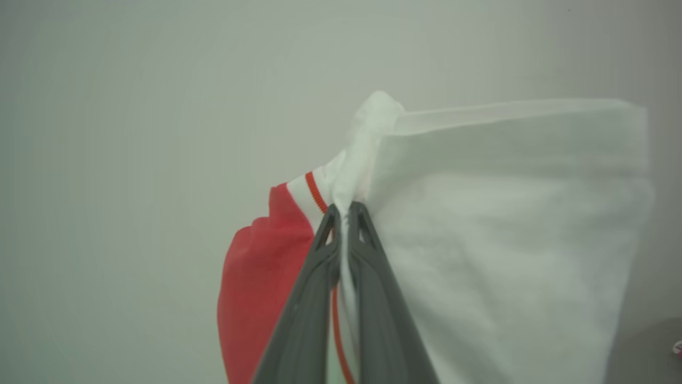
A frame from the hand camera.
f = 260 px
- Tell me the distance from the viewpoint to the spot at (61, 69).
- Close to 26.6 cm.
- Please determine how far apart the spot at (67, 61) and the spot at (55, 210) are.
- Looks like 16.5 cm.
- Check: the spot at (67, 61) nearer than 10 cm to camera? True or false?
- false
